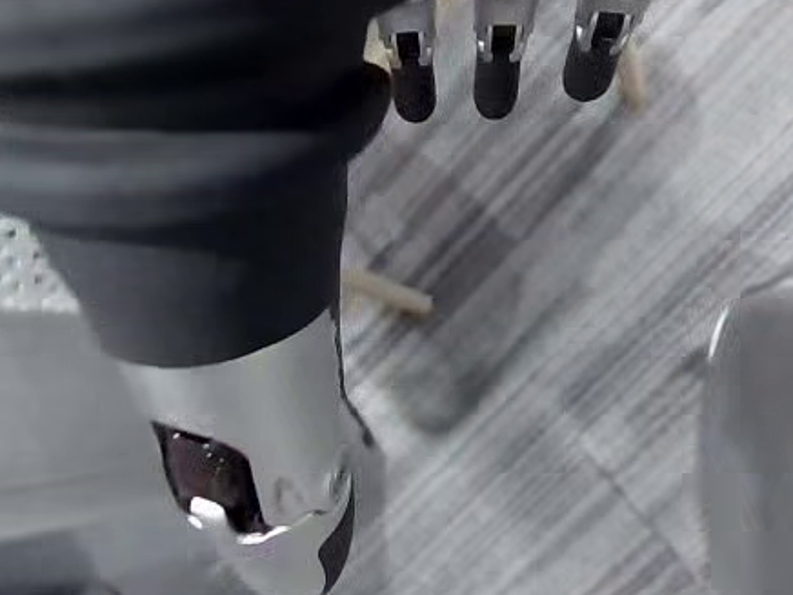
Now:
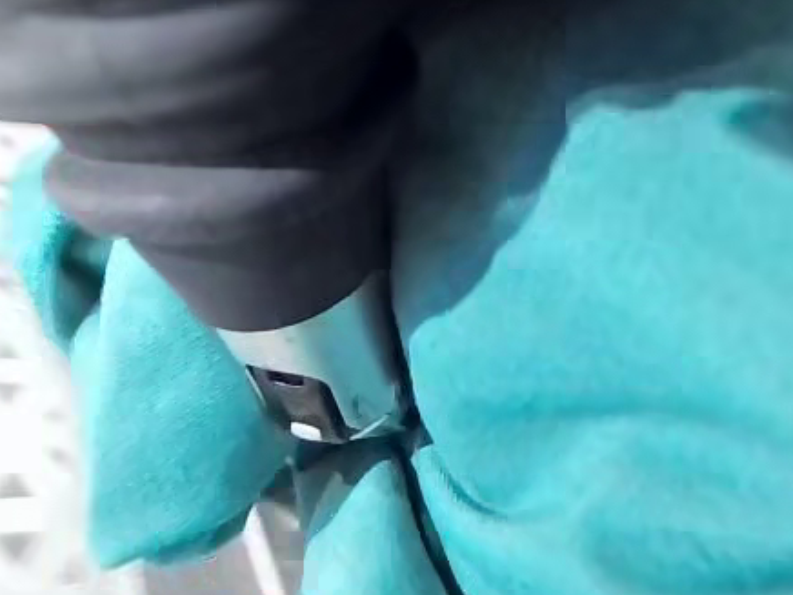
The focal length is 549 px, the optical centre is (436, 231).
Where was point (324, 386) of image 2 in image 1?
on the gripper
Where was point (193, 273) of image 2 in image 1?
on the gripper
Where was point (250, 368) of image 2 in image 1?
on the gripper
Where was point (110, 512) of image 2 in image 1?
out of view
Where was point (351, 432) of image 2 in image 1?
on the gripper
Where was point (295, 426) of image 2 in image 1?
on the gripper
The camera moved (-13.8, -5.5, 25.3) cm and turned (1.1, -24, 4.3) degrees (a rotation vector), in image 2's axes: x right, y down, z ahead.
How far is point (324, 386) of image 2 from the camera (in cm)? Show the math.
In image 1: it moves with the camera, so can't triangulate
Depth ≈ 8.1 cm
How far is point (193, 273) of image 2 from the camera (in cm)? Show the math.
In image 1: it moves with the camera, so can't triangulate
Depth ≈ 6.6 cm
